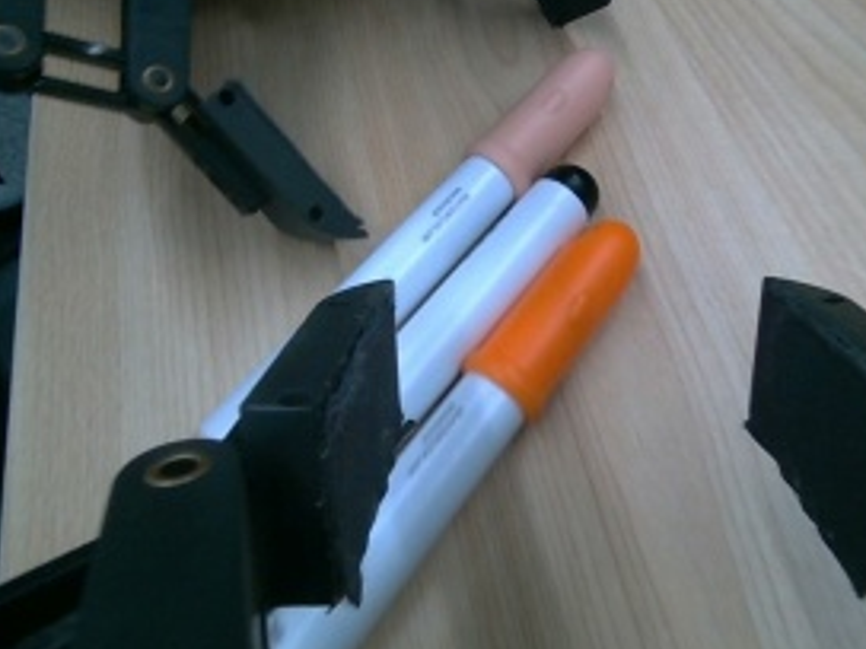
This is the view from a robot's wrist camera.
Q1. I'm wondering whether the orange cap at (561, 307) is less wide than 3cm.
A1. Yes

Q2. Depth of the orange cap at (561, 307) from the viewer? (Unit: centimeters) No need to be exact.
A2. 14cm

